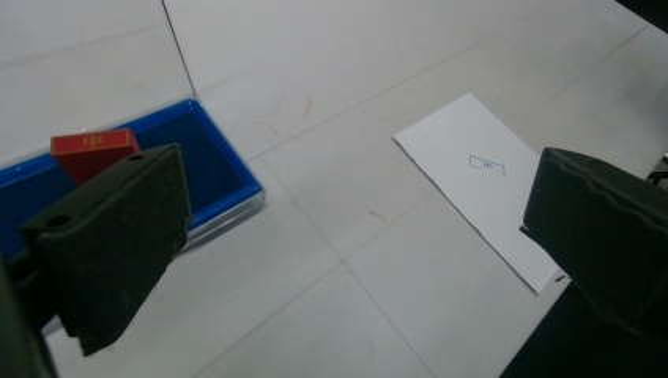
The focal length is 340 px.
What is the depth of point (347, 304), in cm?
20.0
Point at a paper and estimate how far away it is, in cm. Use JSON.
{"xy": [462, 145], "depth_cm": 28.0}
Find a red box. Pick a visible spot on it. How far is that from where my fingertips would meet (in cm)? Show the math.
Where the fingertips would meet: at (349, 174), depth ≈ 10.8 cm
Red box: at (87, 153), depth ≈ 15.7 cm
Ahead = object depth - fingertip depth = 15.7 - 10.8 = 4.9 cm
Right of the fingertips ≈ -11.9 cm
Down from the fingertips ≈ -1.2 cm
Total distance = √(ahead² + right² + down²) = √(4.9² + (-11.9)² + (-1.2)²) = 12.9 cm
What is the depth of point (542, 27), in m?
0.402
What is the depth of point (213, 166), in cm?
21.1
